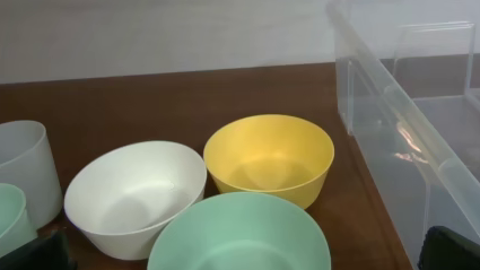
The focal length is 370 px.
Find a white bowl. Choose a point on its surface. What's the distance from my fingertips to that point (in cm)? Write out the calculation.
Where the fingertips would meet: pixel (247, 248), depth ≈ 9.5 cm
White bowl: pixel (140, 184), depth ≈ 36.6 cm
Ahead = object depth - fingertip depth = 36.6 - 9.5 = 27.1 cm
Right of the fingertips ≈ -10.9 cm
Down from the fingertips ≈ 3.2 cm
Distance = √(ahead² + right² + down²) = √(27.1² + (-10.9)² + 3.2²) = 29.4 cm
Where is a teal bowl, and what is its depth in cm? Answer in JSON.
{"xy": [238, 269], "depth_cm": 28.0}
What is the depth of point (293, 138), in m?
0.385
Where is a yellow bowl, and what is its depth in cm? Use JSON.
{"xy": [270, 151], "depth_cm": 39.8}
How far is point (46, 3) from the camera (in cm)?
56.6
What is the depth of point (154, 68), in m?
0.623
